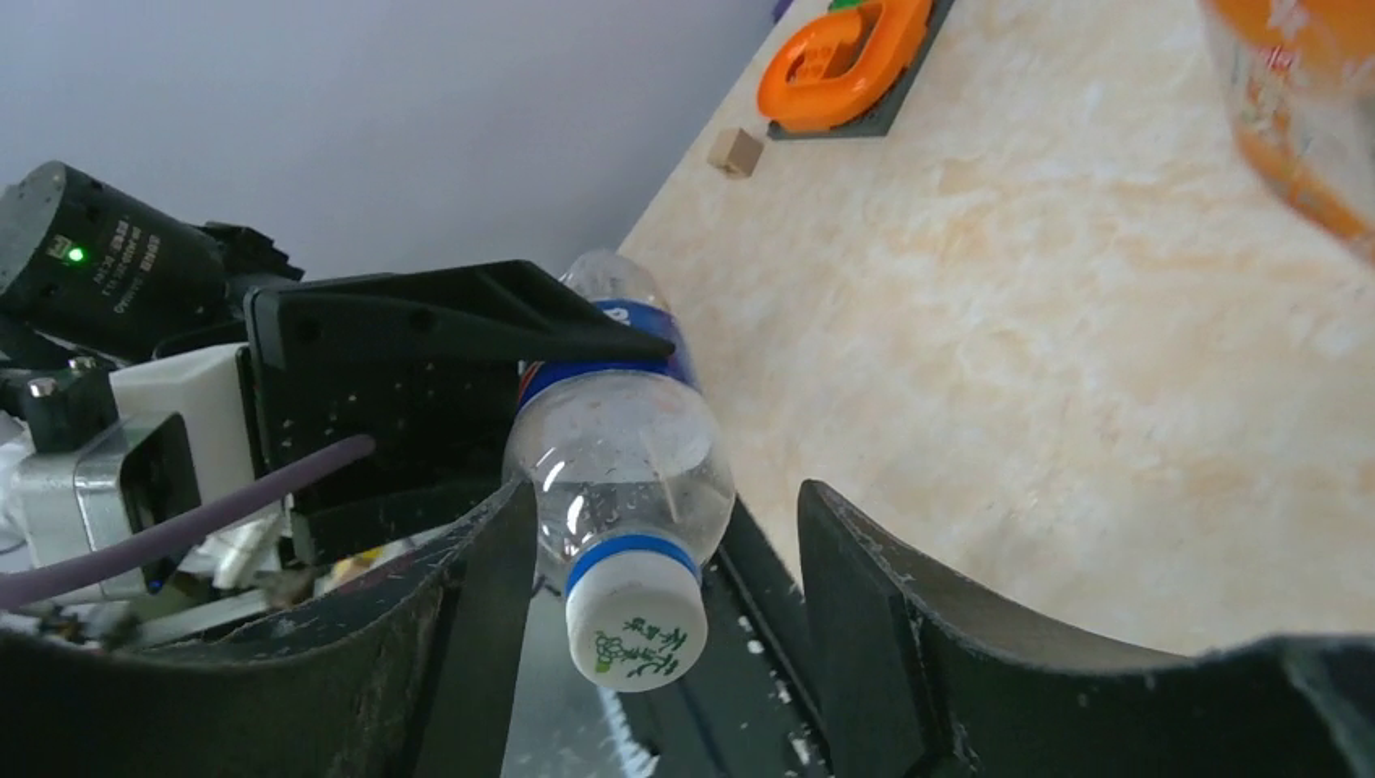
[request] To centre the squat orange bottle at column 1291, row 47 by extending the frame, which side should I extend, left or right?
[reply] right
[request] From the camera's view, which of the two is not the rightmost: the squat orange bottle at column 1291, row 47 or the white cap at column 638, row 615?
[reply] the white cap
